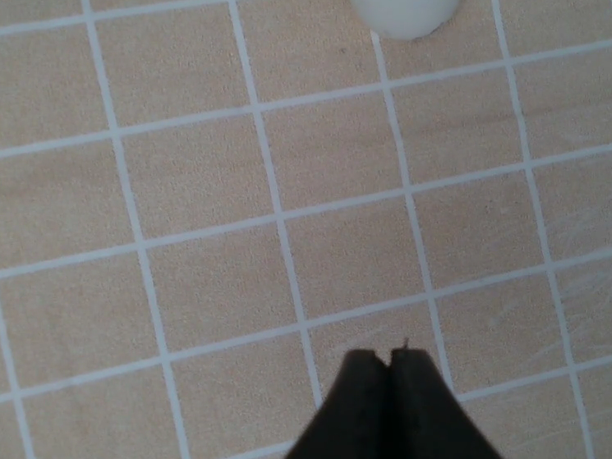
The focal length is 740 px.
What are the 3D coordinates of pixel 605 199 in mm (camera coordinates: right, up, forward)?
(113, 11, 273)

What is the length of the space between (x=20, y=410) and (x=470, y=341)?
0.154m

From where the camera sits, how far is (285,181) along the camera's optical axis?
26.1cm

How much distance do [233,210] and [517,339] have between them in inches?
4.49

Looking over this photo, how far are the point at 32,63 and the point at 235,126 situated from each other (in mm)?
68

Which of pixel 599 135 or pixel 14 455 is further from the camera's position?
pixel 599 135

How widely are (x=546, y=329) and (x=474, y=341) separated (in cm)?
2.8

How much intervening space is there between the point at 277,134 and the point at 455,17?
79mm

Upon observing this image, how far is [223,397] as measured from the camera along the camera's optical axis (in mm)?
258

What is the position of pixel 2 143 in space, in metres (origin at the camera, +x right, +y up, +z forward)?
(-0.098, 0.028, 0.252)

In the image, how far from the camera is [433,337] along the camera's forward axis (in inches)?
10.48

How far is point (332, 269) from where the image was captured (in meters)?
0.262

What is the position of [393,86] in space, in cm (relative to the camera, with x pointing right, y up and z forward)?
(3.1, 5.2, 26.5)

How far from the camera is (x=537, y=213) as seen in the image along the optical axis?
271 mm

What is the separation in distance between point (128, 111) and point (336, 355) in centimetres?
11.0

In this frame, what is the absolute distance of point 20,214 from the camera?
0.252m

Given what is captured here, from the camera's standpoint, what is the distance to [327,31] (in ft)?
0.862

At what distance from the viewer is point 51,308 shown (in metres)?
0.253

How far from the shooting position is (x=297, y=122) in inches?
10.28
